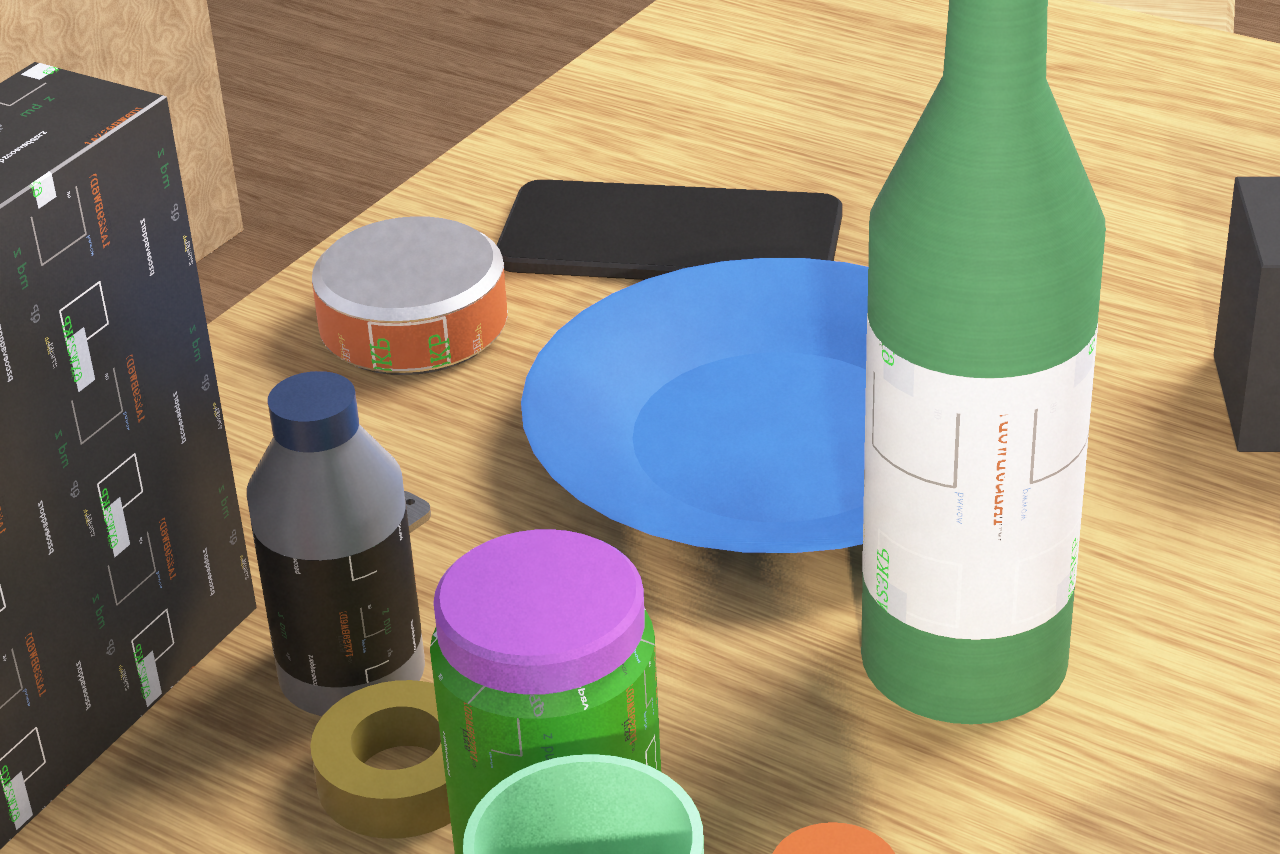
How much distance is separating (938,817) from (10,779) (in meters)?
0.317

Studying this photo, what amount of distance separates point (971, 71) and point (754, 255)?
375 mm

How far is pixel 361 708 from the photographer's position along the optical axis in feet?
2.749

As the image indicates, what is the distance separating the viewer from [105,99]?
0.784 m

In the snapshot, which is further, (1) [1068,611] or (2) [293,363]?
(2) [293,363]

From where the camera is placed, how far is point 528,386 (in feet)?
3.236

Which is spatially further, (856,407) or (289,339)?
(289,339)

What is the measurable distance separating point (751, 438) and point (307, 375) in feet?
0.756

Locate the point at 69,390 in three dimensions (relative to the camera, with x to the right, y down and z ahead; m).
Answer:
(-0.188, -0.012, 0.781)

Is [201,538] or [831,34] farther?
[831,34]

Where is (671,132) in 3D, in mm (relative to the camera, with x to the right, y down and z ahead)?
(16, -150, 1209)

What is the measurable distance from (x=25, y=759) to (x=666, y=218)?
43.8cm

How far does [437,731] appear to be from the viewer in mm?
836

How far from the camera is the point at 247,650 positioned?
0.895m

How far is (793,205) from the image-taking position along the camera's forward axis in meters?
1.129

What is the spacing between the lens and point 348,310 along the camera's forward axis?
102.6cm

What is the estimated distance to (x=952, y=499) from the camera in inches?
31.09
